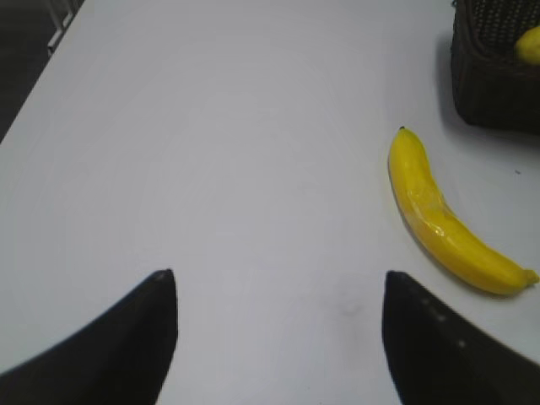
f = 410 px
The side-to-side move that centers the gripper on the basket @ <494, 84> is 21.5 centimetres to the right.
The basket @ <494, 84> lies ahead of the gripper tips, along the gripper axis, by 32.4 centimetres.
